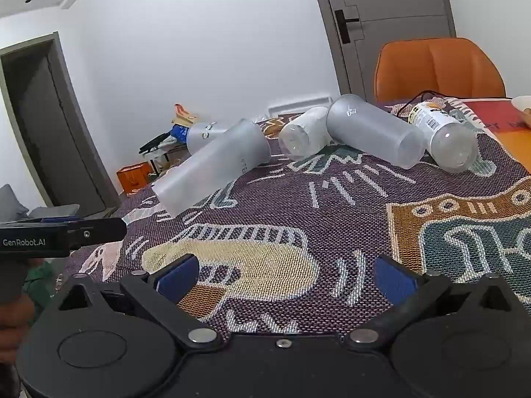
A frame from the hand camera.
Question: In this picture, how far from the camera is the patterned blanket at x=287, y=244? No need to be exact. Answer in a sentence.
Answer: The camera is separated from the patterned blanket at x=287, y=244 by 0.27 meters.

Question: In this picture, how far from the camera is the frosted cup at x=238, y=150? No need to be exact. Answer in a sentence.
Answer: The camera is separated from the frosted cup at x=238, y=150 by 0.41 meters.

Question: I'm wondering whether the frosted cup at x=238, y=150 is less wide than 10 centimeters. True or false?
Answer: True

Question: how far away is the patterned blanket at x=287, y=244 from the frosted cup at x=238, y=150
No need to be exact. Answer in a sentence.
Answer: As the crow flies, the frosted cup at x=238, y=150 to the patterned blanket at x=287, y=244 is 0.19 meters.

